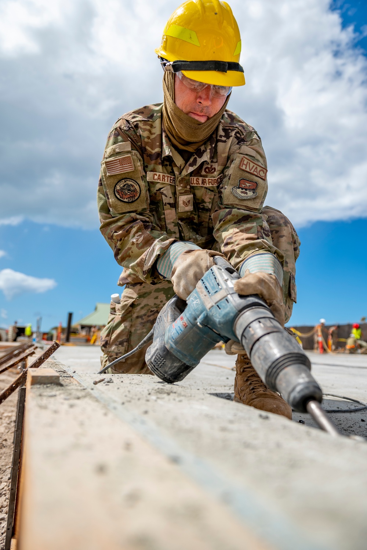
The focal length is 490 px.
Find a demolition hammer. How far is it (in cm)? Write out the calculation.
Position in the image: (226, 325)
Endpoints: (163, 307), (338, 431)
Size in pixels = √((338 - 163)² + (431 - 307)²) = 214 px
Actual size ≈ 43.7 cm
Distance = focal length × actual size / size in pixels = 490 × 43.7 / 214 = 100.1 cm
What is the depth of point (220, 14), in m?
1.476
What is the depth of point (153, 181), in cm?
161.7
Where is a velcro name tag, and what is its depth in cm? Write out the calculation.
Position in the image: (206, 181)
Endpoints: (190, 182), (222, 180)
Size in pixels = √((222 - 190)² + (182 - 180)²) = 32 px
Actual size ≈ 10.8 cm
Distance = focal length × actual size / size in pixels = 490 × 10.8 / 32 = 165.4 cm
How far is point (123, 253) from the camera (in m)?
1.471
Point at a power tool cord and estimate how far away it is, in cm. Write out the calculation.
Position in the image: (130, 353)
Endpoints: (99, 374), (153, 333)
Size in pixels = √((153 - 99)² + (374 - 333)²) = 68 px
Actual size ≈ 18.3 cm
Distance = focal length × actual size / size in pixels = 490 × 18.3 / 68 = 131.9 cm
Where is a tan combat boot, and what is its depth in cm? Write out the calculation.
Position in the image: (256, 390)
Endpoints: (235, 361), (290, 419)
Size in pixels = √((290 - 235)² + (419 - 361)²) = 80 px
Actual size ≈ 20.4 cm
Distance = focal length × actual size / size in pixels = 490 × 20.4 / 80 = 125.0 cm
